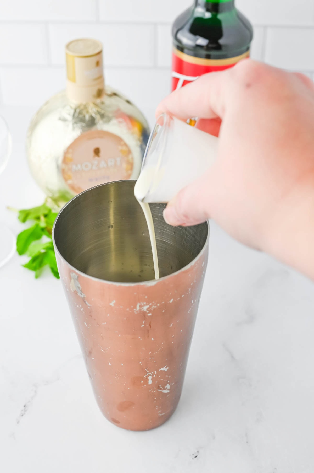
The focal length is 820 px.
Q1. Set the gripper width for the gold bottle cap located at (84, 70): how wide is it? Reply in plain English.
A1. I'd estimate 1.2 inches.

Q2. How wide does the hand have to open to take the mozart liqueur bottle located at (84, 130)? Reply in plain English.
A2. That'd be about 4.0 inches.

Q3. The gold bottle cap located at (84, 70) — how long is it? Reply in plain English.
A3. About 2.1 inches, I think.

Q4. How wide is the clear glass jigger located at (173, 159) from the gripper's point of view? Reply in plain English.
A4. Approximately 1.5 inches.

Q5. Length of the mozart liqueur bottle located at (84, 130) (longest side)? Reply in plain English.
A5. It's 5.8 inches long.

